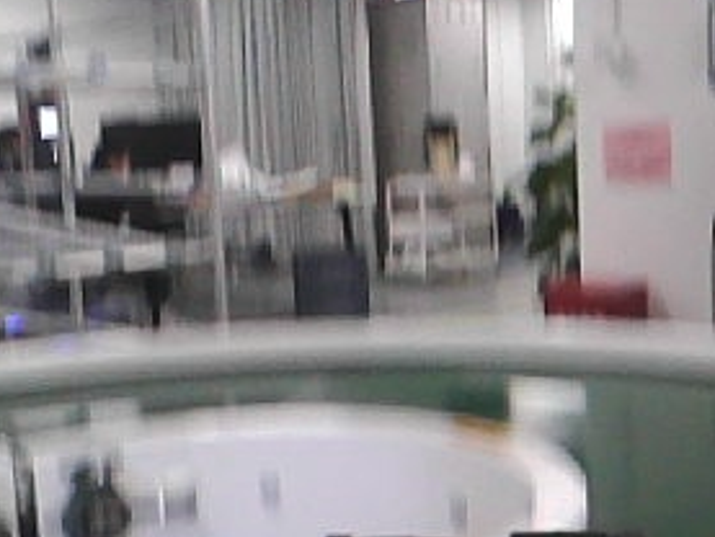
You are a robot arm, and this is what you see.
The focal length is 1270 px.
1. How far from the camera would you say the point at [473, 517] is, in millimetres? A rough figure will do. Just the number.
1060
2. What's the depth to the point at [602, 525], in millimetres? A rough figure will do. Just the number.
963
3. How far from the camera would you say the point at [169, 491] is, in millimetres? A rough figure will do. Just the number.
1168
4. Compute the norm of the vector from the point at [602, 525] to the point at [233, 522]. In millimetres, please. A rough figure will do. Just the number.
369
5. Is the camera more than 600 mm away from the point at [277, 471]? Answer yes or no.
yes
